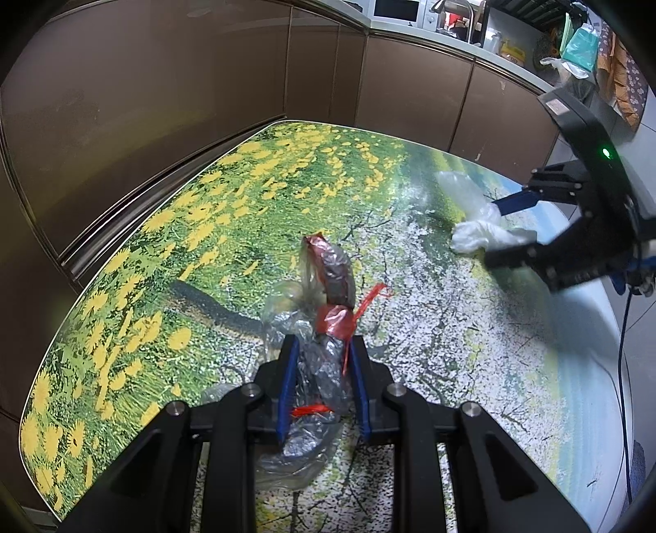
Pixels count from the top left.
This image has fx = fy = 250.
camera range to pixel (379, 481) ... 0.087 m
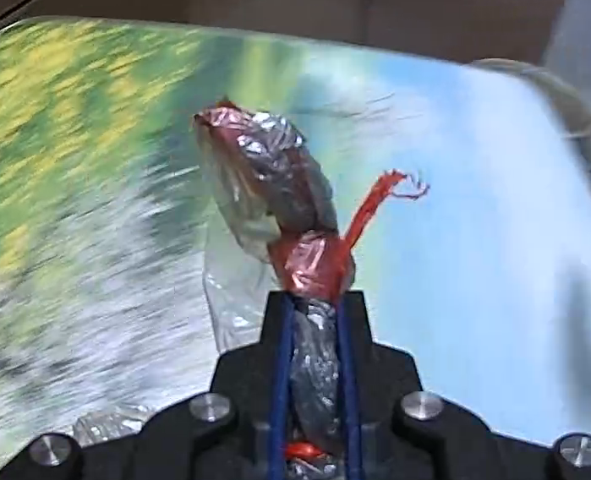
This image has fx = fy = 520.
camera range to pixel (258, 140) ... 0.119 m
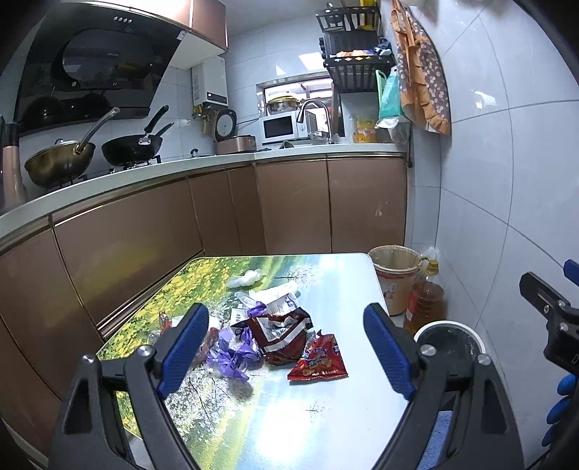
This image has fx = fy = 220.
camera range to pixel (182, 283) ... 0.584 m
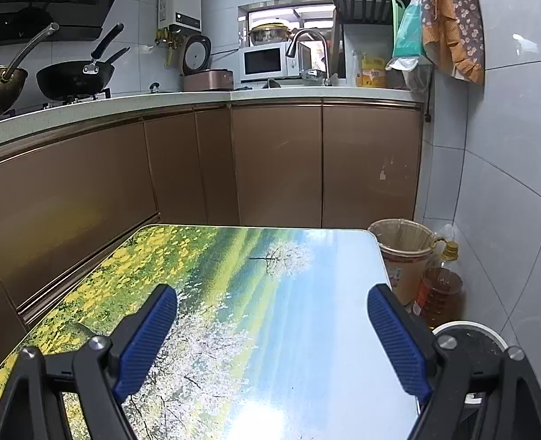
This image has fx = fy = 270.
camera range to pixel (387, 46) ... 1.310 m
